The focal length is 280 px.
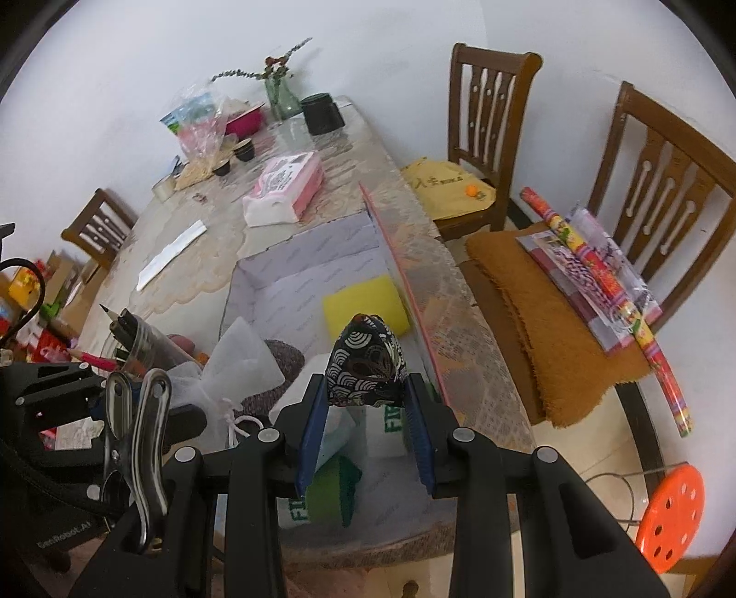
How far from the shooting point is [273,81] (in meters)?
0.76

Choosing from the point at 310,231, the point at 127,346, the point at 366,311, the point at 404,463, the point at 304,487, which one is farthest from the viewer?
the point at 310,231

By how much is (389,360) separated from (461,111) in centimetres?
110.6

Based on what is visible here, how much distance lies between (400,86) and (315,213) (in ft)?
3.32

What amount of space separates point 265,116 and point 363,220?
944mm

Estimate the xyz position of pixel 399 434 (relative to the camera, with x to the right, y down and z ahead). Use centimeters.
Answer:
(1.9, 8.0, 16.8)

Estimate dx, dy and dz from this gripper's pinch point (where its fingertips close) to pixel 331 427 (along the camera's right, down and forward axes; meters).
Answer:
(-0.025, 0.039, 0.039)

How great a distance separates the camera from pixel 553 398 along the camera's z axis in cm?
42.1

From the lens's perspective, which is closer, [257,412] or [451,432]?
[451,432]

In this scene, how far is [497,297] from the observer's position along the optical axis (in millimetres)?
602

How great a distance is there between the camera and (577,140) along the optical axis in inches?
24.04

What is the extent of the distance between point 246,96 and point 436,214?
91.2 cm

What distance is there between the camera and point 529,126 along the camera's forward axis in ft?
2.65

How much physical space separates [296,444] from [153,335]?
149 millimetres

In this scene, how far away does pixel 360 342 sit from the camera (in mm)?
107

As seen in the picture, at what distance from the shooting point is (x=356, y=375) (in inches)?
4.31

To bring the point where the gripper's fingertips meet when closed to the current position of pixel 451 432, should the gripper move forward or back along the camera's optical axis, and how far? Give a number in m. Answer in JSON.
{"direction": "back", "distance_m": 0.050}

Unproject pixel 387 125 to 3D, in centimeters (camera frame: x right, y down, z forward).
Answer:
(8.3, -83.5, 109.3)

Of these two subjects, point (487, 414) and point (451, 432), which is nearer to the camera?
point (451, 432)

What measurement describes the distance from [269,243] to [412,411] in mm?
352

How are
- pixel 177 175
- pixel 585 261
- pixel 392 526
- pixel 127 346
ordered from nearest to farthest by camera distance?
pixel 127 346, pixel 392 526, pixel 585 261, pixel 177 175

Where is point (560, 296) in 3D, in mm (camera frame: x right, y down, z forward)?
(419, -28, 516)

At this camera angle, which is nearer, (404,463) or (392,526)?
(392,526)

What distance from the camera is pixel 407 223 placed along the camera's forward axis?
342mm

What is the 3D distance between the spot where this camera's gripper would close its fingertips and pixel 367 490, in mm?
105

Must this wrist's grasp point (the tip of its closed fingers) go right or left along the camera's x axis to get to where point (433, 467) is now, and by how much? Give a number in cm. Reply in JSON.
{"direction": "right", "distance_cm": 1.7}

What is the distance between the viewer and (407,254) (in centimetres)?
31.1
